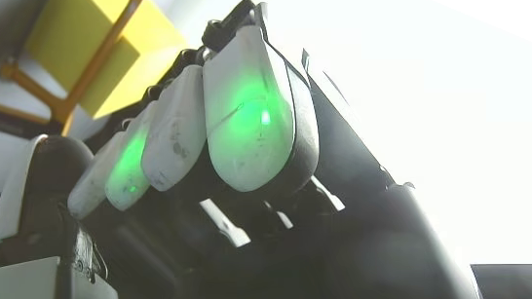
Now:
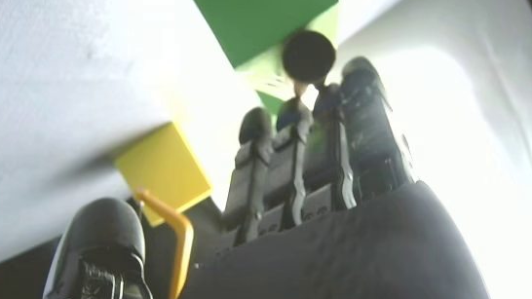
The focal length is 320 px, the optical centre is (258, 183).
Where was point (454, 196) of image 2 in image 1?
[489, 12]
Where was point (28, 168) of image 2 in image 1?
out of view
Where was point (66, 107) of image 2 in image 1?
out of view
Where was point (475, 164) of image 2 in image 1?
out of view
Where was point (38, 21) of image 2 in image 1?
out of view
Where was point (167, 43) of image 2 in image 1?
out of view
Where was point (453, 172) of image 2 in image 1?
out of view
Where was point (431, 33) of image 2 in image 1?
out of view
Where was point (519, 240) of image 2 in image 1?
out of view
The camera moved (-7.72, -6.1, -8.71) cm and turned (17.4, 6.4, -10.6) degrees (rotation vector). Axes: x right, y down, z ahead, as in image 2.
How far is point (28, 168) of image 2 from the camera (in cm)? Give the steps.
Match in image 1: out of view, so can't triangulate
Depth by eye: about 30.2 cm
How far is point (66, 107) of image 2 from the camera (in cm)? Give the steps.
Match in image 1: out of view, so can't triangulate
Depth by eye: about 23.8 cm
